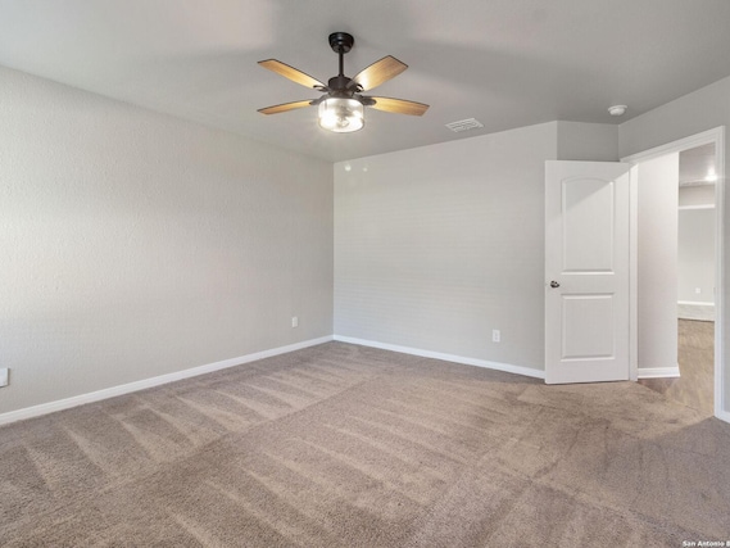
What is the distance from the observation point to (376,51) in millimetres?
2358

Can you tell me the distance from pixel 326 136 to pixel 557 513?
387 centimetres

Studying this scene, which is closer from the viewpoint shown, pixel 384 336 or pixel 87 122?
pixel 87 122

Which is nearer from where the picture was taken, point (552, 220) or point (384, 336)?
point (552, 220)

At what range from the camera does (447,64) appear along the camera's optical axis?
2526 mm

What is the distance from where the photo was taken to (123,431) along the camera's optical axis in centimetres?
266

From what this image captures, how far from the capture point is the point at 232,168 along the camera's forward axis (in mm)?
4118

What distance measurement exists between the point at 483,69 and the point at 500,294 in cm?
223

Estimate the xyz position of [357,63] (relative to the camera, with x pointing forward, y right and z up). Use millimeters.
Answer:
(2517, -45, 1419)

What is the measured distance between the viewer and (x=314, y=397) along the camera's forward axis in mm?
3234

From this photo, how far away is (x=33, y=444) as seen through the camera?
8.21ft

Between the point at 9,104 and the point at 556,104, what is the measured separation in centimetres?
421

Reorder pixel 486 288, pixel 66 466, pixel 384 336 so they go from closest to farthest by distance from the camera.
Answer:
pixel 66 466
pixel 486 288
pixel 384 336

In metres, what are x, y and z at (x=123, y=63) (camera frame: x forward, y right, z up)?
(2.67, -1.66, 1.46)

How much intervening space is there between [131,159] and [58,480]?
99.0 inches

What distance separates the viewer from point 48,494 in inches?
78.2

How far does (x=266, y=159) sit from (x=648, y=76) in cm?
370

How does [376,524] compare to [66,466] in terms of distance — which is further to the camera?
[66,466]

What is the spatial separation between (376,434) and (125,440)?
1656 mm

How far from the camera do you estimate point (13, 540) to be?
1.68 metres

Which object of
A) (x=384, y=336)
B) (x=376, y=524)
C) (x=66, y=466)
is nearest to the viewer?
(x=376, y=524)

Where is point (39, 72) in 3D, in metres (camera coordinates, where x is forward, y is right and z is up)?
(2.83, -2.36, 1.47)

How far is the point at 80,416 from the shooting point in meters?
2.92
